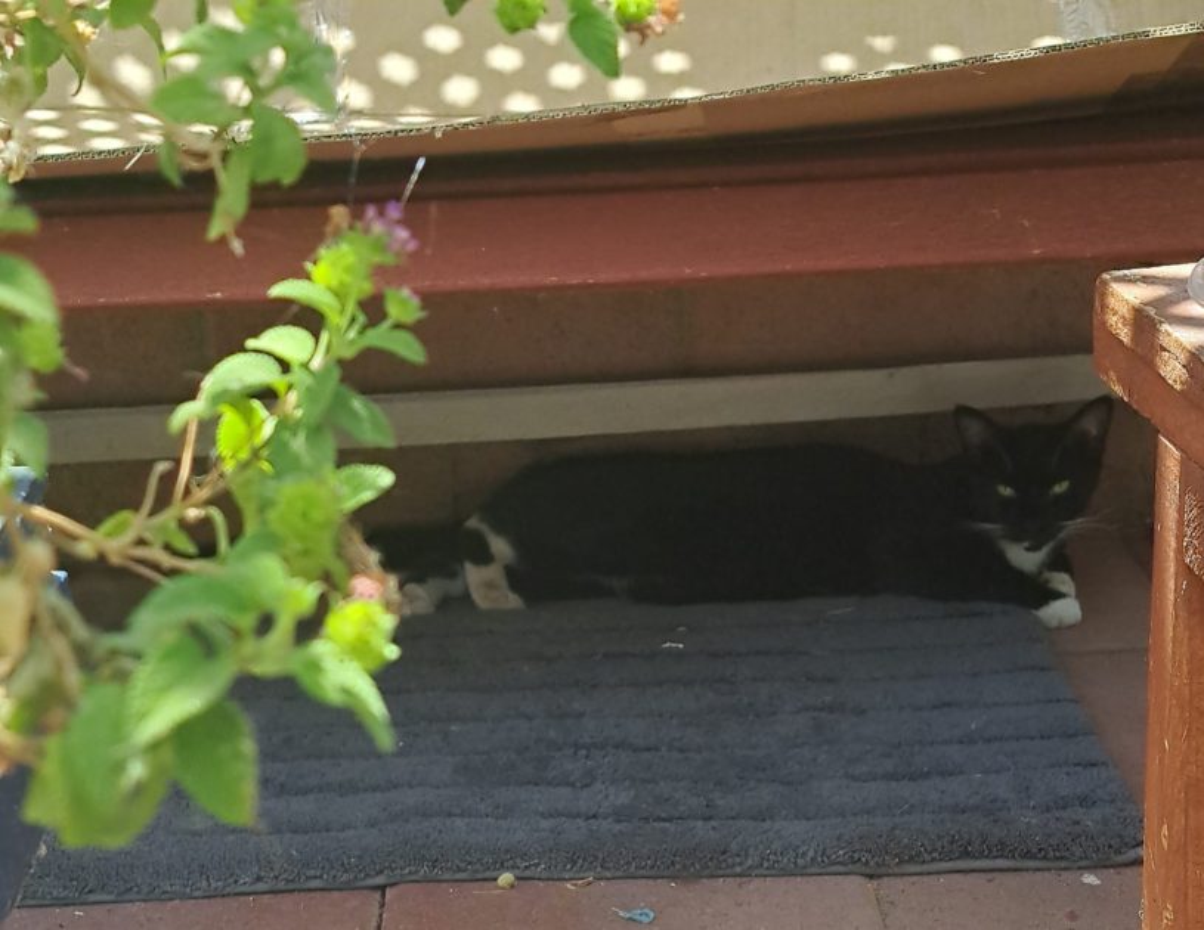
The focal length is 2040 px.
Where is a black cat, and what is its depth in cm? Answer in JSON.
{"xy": [788, 521], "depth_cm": 143.7}
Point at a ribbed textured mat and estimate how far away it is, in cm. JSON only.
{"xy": [664, 759], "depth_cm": 122.8}
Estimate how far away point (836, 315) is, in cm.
150.6
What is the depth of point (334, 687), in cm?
69.4
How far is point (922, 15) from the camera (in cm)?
111.3
